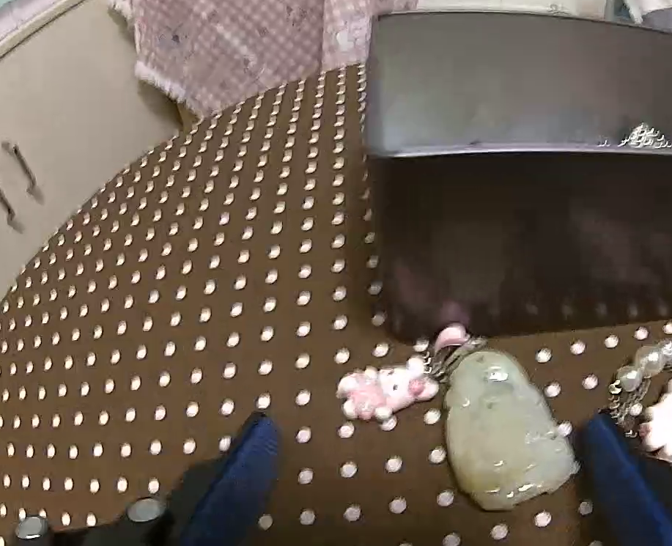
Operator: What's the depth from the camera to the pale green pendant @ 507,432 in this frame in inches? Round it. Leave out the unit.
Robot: 4
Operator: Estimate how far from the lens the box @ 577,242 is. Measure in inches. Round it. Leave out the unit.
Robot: 4
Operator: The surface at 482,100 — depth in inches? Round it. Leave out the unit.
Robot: 6
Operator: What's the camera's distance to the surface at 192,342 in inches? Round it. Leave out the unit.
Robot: 6
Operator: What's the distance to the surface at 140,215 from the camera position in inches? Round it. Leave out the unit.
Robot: 8
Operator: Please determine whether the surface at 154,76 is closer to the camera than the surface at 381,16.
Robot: No
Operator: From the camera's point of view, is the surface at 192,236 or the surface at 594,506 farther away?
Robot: surface at 192,236
